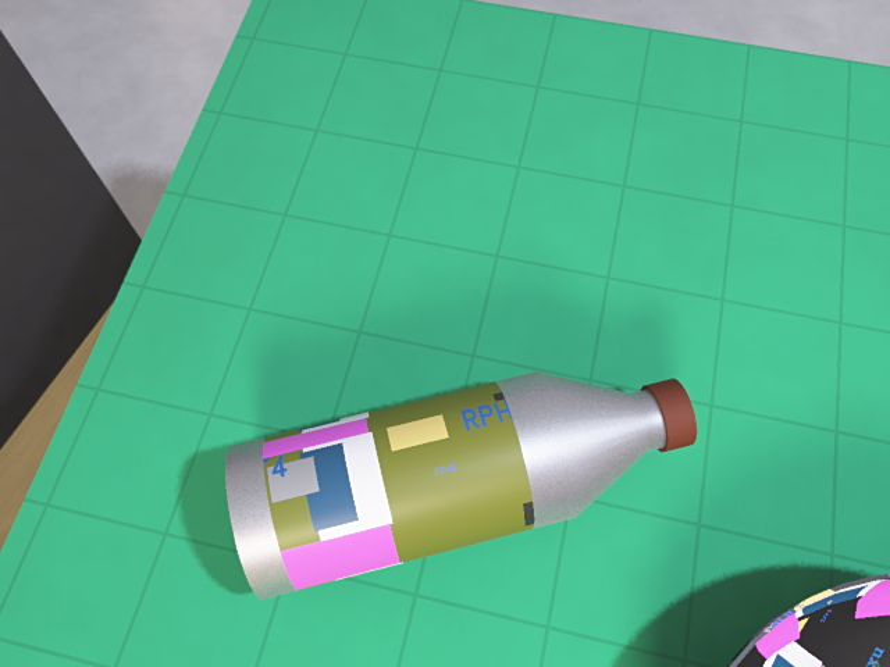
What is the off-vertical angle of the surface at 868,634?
49°

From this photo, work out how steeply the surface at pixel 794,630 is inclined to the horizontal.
55°

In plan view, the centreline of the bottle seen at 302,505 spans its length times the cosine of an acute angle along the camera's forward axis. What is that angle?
78°

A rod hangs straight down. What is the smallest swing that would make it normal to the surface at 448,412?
30°

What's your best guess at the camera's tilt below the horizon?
65°

